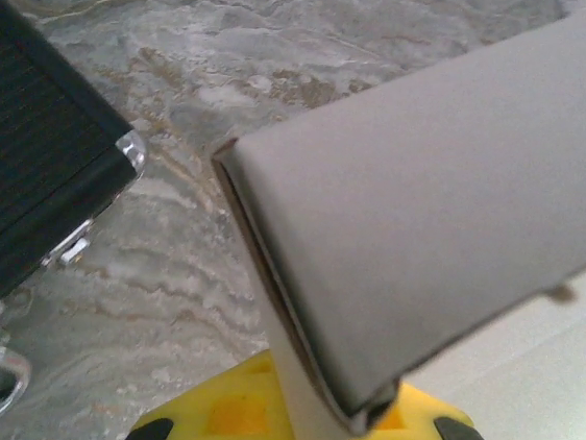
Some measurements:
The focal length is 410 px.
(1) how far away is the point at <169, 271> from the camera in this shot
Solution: Approximately 23.6 centimetres.
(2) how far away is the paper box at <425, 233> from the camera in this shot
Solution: Approximately 5.1 centimetres.
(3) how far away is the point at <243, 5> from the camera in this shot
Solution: Approximately 29.2 centimetres.
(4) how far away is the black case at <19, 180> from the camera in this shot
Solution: Approximately 15.0 centimetres.
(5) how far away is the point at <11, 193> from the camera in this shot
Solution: Approximately 14.9 centimetres.
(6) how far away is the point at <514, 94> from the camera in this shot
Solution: Approximately 6.4 centimetres.
